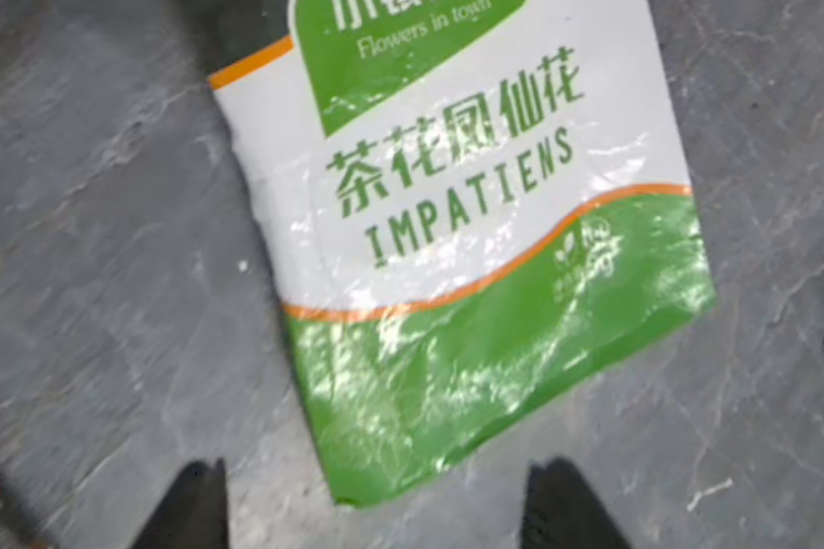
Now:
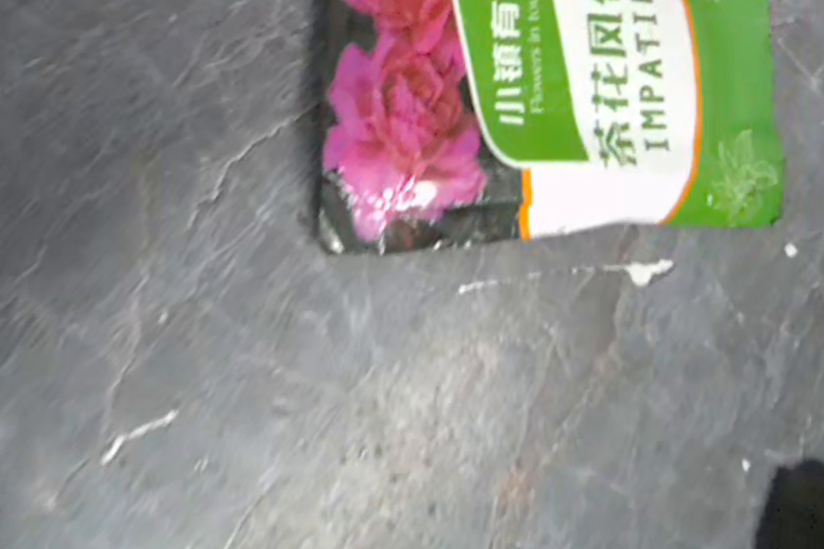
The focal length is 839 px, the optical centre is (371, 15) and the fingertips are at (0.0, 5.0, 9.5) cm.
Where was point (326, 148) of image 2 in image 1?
out of view
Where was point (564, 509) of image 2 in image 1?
out of view
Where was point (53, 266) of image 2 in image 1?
[677, 363]
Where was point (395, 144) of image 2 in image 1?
out of view
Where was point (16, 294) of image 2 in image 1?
[656, 381]
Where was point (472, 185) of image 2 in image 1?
out of view
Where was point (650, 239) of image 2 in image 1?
out of view
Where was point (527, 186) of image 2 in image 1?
out of view
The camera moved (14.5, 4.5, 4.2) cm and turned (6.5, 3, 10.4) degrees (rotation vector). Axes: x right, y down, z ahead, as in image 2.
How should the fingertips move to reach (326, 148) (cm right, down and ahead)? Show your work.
In image 1: out of view, so can't triangulate
Estimated depth ≈ 18.4 cm
Right of the camera ≈ -1.0 cm
Down from the camera ≈ 2.7 cm
From the fingertips = (right, down, depth) - fingertips = (-1.0, 2.7, 18.4) - (0.0, 5.0, 9.5) = (-1.0, -2.3, 8.9) cm
Would closing now pinch that exact spot? no
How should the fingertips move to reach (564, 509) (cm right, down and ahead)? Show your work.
In image 1: out of view, so can't triangulate
Estimated depth ≈ 20.7 cm
Right of the camera ≈ 4.8 cm
Down from the camera ≈ 11.4 cm
From the fingertips = (right, down, depth) - fingertips = (4.8, 11.4, 20.7) - (0.0, 5.0, 9.5) = (4.8, 6.4, 11.2) cm
Would closing now pinch that exact spot? no
